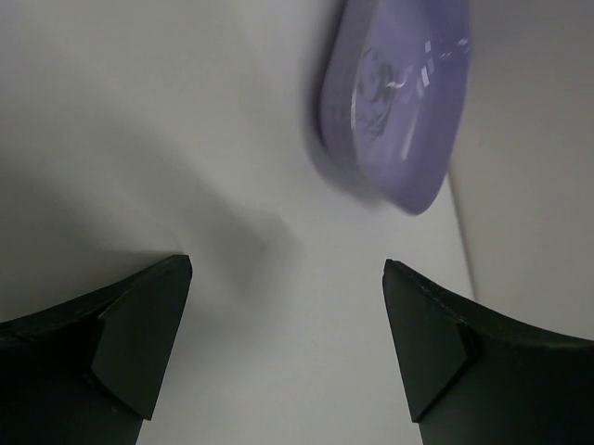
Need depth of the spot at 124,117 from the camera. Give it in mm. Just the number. 124
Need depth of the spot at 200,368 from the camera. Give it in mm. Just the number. 170
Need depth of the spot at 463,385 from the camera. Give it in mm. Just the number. 77
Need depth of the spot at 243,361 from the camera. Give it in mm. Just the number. 192
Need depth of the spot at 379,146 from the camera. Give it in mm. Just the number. 247
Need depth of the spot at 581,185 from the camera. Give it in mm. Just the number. 322
